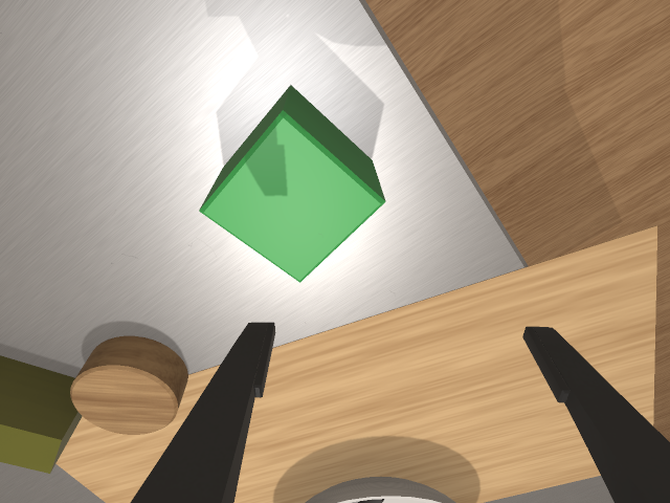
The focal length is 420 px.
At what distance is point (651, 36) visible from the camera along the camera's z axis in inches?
31.43

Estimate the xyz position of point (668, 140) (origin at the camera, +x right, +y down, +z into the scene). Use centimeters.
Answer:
(71.9, -23.8, 90.7)

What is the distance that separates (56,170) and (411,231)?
6.29 inches

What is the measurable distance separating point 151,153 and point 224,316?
0.301 feet

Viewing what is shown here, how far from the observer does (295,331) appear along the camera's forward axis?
232 millimetres

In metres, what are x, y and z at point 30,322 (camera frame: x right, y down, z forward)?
(-0.161, 0.037, 0.222)

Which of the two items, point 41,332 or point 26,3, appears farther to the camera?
point 41,332

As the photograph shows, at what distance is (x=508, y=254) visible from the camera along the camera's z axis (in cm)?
21.0

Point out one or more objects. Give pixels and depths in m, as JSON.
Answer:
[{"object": "cube", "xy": [294, 188], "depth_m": 0.139}, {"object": "cylinder", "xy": [130, 386], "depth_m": 0.215}]

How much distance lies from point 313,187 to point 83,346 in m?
0.178

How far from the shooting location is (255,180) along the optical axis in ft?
0.451

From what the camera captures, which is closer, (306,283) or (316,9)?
(316,9)

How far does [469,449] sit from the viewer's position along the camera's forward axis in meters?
0.293

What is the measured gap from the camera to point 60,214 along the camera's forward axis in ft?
0.626

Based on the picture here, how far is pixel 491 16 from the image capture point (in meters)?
0.772

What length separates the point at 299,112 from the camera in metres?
0.142

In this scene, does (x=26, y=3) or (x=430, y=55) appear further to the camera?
(x=430, y=55)

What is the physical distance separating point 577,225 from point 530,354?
902mm
